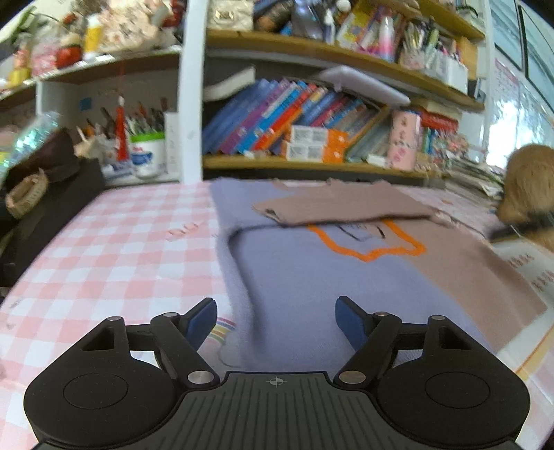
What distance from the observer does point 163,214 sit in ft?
1.157

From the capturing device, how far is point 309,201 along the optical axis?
37.6 cm

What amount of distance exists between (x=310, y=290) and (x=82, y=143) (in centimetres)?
64.7

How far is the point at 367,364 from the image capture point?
6.5cm

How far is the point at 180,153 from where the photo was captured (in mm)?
483

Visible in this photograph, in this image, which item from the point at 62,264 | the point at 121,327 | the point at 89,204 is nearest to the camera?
the point at 121,327

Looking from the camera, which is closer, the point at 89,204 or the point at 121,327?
the point at 121,327

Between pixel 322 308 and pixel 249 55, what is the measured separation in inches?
24.15

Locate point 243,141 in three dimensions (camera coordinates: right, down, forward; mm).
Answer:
(-81, -231, 576)

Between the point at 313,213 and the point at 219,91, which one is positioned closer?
the point at 313,213

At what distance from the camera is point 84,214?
13.31 inches

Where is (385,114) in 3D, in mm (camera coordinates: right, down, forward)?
(301, -348, 617)

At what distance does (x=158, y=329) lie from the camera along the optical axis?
82 millimetres

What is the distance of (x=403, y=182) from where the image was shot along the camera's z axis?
2.271 feet

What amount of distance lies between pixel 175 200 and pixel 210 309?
1.083 feet

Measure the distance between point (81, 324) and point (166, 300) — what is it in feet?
0.255

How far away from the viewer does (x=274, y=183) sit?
1.688 feet

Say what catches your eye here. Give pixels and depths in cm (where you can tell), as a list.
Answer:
- small basket (31, 192)
- furry tan animal (529, 187)
- pink checked tablecloth (114, 256): 24.2 cm
- pink sleeve (342, 208): 36.8 cm
- pen cup (146, 152): 50.2 cm
